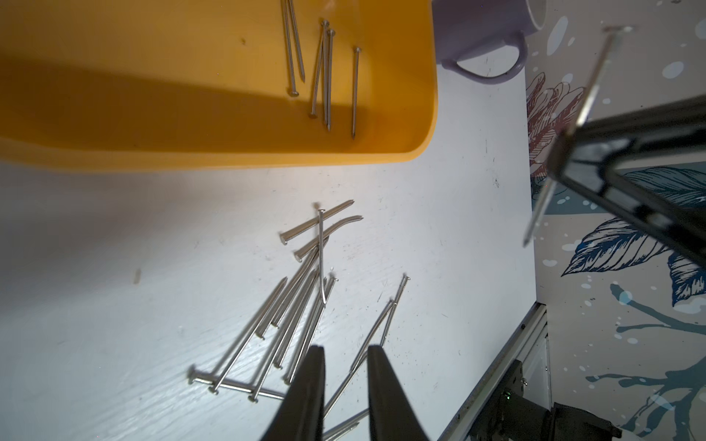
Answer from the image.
From the end effector's own viewpoint, up or down to point at the lilac mug at (482,42)?
up
Lateral offset direction of the loose nails at (298,313) relative to the TCP: left or right?
left
What is the projected distance from the fingertips to the loose nails at (298,313) along the approach direction? No need to be exact.
74 mm
What's the left-right separation from the fingertips to the lilac mug at (482,42)? No need to be exact.
right by 137 mm
Approach-axis distance from fingertips to the lilac mug at (482,42), please. No need to be exact.
238 mm
